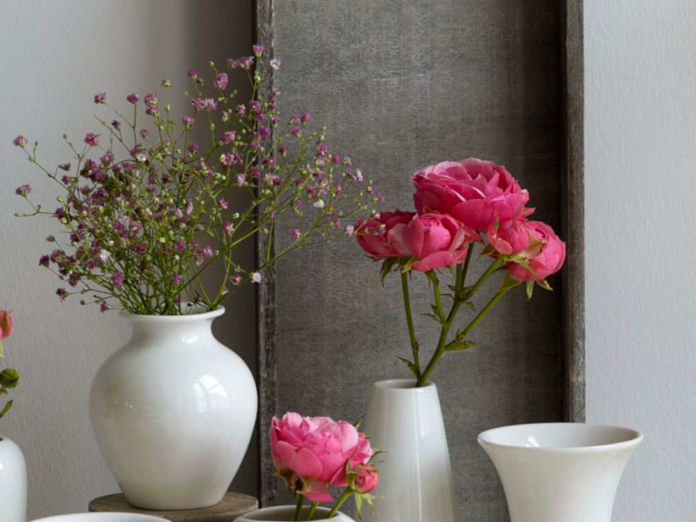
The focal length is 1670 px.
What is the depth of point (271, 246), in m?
0.852
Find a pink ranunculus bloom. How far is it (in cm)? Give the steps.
Location: (471, 192)
Endpoints: (411, 182), (531, 209)
Apparent size = sqrt((531 - 411)^2 + (209 - 182)^2) = 123 px
True size: about 5.7 cm
Distance = focal length * true size / apparent size = 1670 * 5.7 / 123 = 77.4 cm
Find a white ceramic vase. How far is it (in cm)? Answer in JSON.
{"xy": [412, 506], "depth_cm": 79.9}
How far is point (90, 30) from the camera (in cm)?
87.0
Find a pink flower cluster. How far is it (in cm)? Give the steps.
Location: (463, 222)
Endpoints: (359, 220), (553, 231)
Apparent size = sqrt((553 - 359)^2 + (231 - 220)^2) = 194 px
True size: about 9.0 cm
Distance = focal length * true size / apparent size = 1670 * 9.0 / 194 = 77.5 cm
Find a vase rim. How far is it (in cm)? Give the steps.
Location: (561, 436)
Endpoints: (479, 436), (642, 436)
Apparent size = 642 - 479 = 163 px
True size: about 7.9 cm
Distance = focal length * true size / apparent size = 1670 * 7.9 / 163 = 80.9 cm
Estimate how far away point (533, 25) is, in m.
0.848
